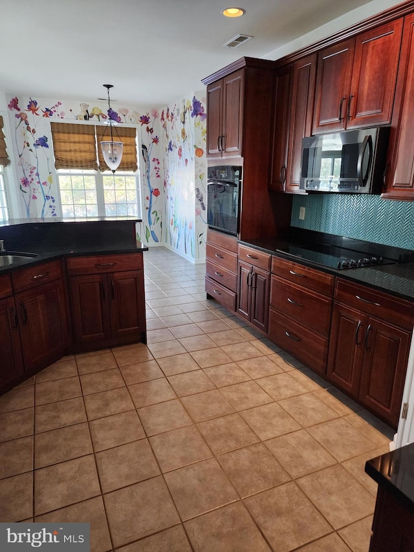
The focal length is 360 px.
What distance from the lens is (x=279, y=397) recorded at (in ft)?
8.07

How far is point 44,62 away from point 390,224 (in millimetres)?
4017

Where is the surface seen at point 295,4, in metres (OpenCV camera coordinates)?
(0.65, -1.98, 2.65)

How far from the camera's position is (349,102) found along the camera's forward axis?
2461 mm

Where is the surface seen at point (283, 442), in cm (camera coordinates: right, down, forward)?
(43, 94, 203)

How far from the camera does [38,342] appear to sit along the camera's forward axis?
8.80ft

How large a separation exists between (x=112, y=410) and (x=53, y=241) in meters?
1.66

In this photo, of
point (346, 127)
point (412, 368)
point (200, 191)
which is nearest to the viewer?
point (412, 368)

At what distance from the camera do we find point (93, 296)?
298cm

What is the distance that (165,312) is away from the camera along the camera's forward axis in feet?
13.0

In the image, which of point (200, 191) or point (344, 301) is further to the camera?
point (200, 191)

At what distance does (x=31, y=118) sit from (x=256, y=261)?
4.92 meters

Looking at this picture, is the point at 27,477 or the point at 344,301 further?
the point at 344,301

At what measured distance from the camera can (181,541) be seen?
58.1 inches

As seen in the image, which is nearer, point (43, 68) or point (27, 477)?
point (27, 477)

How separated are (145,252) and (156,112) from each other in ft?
8.60

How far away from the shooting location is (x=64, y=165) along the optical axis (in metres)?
6.26

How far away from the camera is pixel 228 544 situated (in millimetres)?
1466

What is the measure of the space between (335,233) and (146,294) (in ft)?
7.96

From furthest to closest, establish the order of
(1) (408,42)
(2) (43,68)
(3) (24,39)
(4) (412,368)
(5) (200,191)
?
1. (5) (200,191)
2. (2) (43,68)
3. (3) (24,39)
4. (1) (408,42)
5. (4) (412,368)

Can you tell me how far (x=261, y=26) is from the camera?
307cm

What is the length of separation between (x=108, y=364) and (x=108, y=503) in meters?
1.36

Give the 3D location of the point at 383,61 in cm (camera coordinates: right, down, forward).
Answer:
(108, -131, 221)
